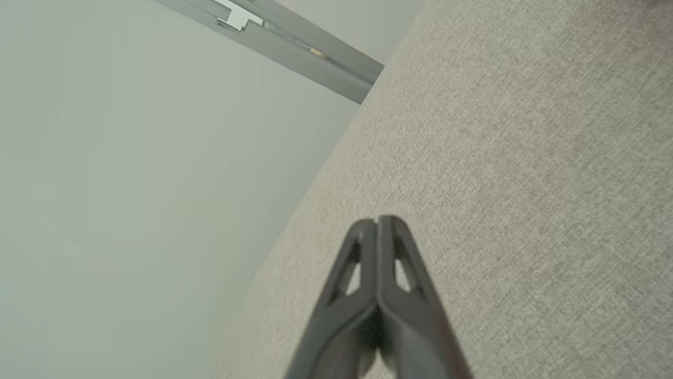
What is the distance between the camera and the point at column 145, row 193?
The distance between the lens and the point at column 145, row 193 is 31.9in.
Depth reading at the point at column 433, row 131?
Along the camera's viewing axis, the point at column 433, row 131 is 11.2in out.
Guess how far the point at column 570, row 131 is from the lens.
In this image, the depth of the point at column 570, row 131 is roughly 7.5in.
